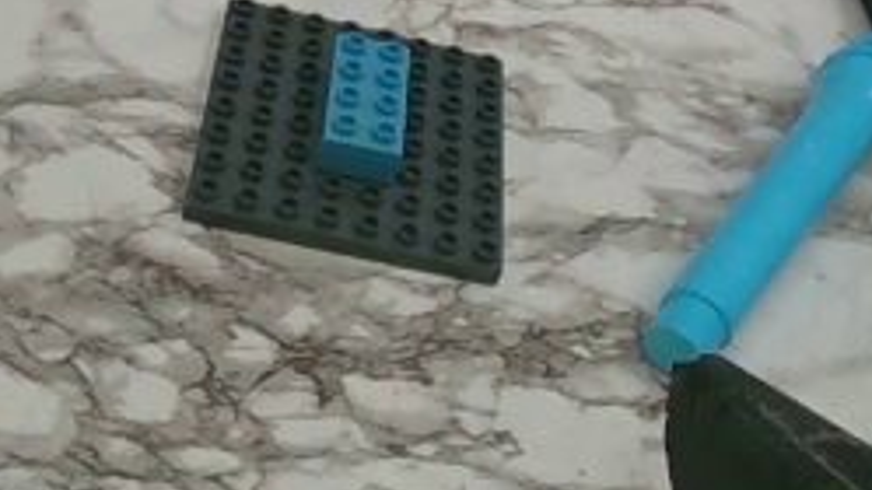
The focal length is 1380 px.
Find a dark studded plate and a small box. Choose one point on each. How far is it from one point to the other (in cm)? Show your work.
Dark studded plate: at (428, 218), depth ≈ 55.3 cm
Small box: at (365, 120), depth ≈ 55.0 cm
Offset in the image plane ≈ 4.7 cm
Depth offset = 55.3 - 55.0 = 0.3 cm
Total distance = √(offset in the image plane² + depth offset²) = √(4.7² + 0.3²) = 4.7 cm
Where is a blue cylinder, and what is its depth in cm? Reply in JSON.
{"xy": [870, 85], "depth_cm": 62.2}
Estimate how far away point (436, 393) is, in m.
0.508
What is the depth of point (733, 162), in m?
0.631
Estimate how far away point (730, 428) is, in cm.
12.8
